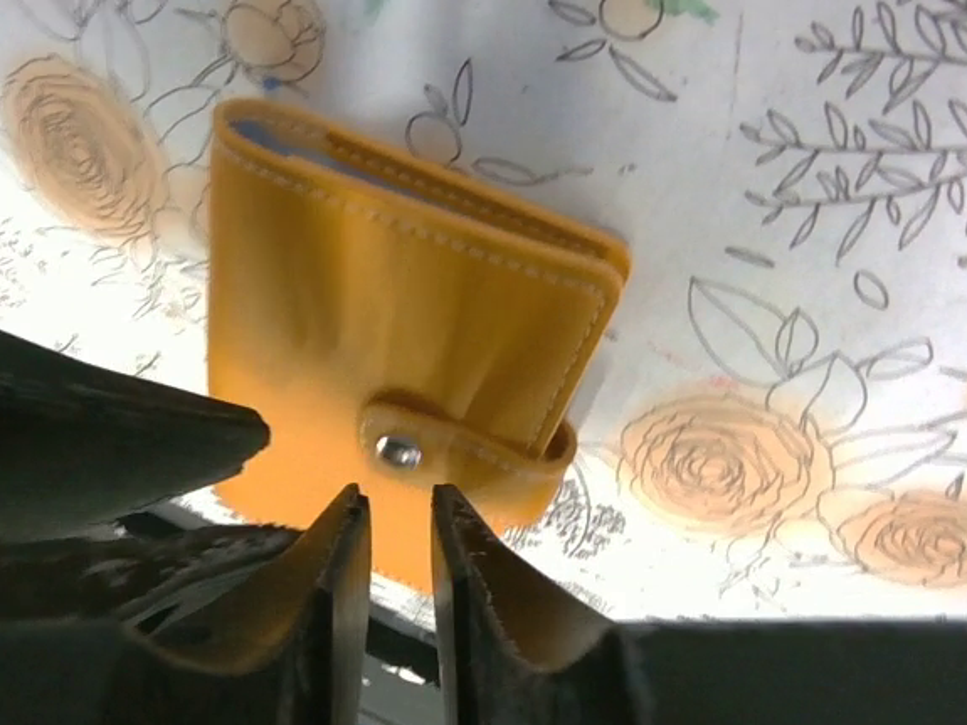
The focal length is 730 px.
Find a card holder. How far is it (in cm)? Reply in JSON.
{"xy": [414, 298], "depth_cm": 12.6}
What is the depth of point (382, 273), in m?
0.124
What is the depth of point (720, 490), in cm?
15.0
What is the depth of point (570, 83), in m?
0.110
